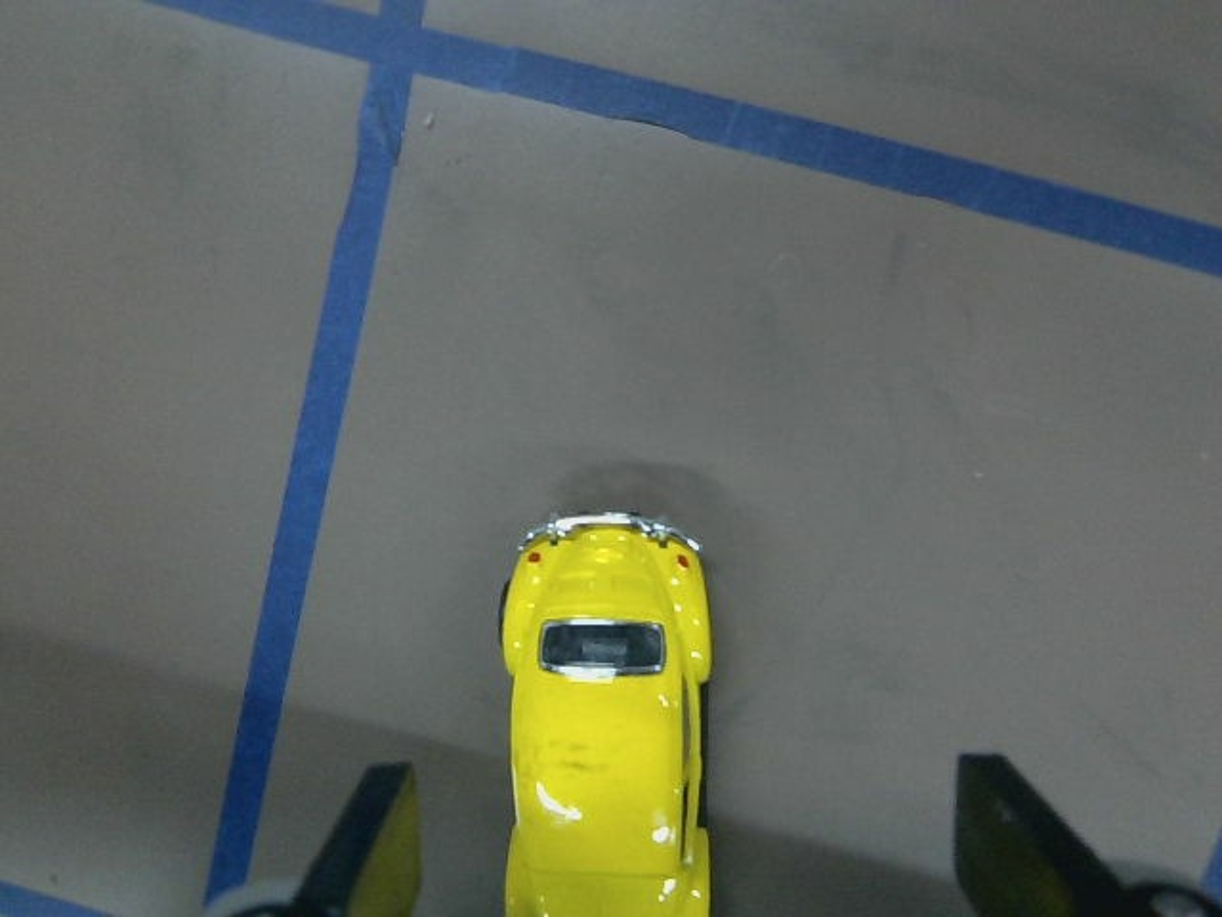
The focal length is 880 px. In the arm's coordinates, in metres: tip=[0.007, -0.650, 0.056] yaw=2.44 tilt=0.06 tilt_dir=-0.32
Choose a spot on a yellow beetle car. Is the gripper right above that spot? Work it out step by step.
Yellow beetle car: at (604, 606)
Spot straight below the gripper: (681, 727)
Offset right in the picture ~ -0.016 m
Offset up in the picture ~ 0.024 m
Picture right, in the arm's axes = (cos(yaw), sin(yaw)) = (cos(2.44), sin(2.44)) = (-0.764, 0.645)
Picture up, in the arm's axes = (-sin(yaw), cos(yaw)) = (-0.645, -0.764)
Move = offset right * picture right + offset up * picture up = -0.016 * (-0.764, 0.645) + 0.024 * (-0.645, -0.764) = (-0.003, -0.029) m
Target = tip + move = (0.007, -0.650) + (-0.003, -0.029) = (0.004, -0.679) m
Length of the move = sqrt((-0.003)**2 + (-0.029)**2) = 0.029 m
Lined up (within 0.02 m)? 0.029 >= 0.02, so no
